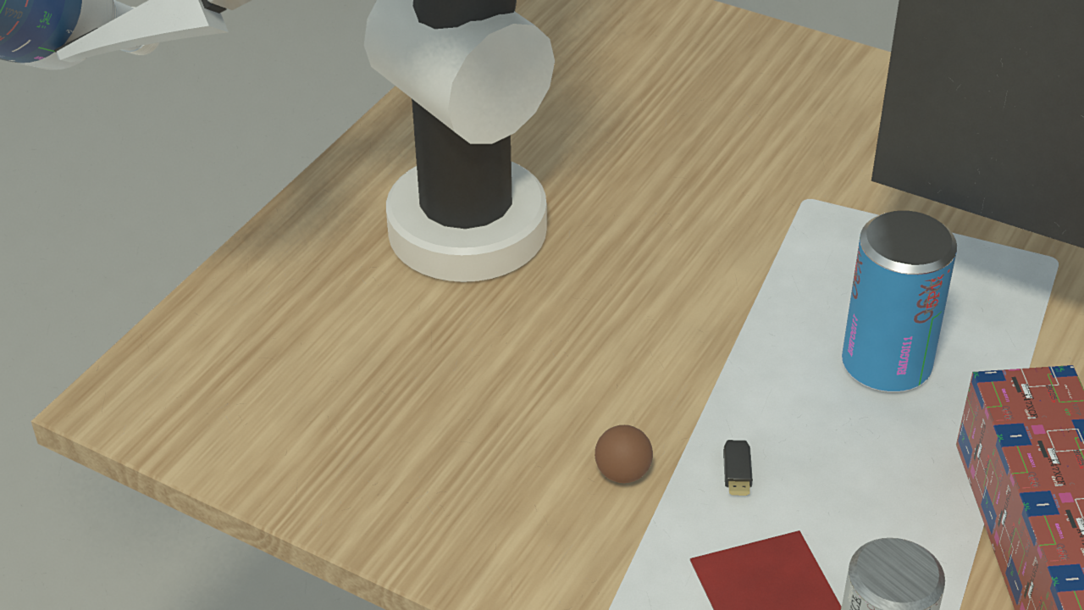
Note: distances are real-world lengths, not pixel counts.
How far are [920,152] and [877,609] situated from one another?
38.5cm

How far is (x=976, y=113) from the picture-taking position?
1.15 metres

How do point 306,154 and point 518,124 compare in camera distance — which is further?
point 306,154

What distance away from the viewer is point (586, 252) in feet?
4.44

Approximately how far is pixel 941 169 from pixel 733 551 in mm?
306

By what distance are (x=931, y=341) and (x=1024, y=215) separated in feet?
0.35

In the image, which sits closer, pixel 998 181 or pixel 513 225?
pixel 998 181

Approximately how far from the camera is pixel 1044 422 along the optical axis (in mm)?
1110

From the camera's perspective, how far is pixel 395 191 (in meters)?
1.36

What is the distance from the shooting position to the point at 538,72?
1244 mm

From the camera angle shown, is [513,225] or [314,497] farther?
[513,225]

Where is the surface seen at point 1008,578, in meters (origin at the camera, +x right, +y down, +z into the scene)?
(0.299, 0.175, 1.098)

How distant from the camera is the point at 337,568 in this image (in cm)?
113.0

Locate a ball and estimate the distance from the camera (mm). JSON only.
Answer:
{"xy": [623, 453], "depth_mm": 1148}

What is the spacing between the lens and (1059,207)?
45.75 inches

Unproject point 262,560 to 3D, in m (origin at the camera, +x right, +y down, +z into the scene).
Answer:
(-0.349, 0.318, 2.132)

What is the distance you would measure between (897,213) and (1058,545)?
10.58 inches

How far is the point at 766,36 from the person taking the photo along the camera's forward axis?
1575 millimetres
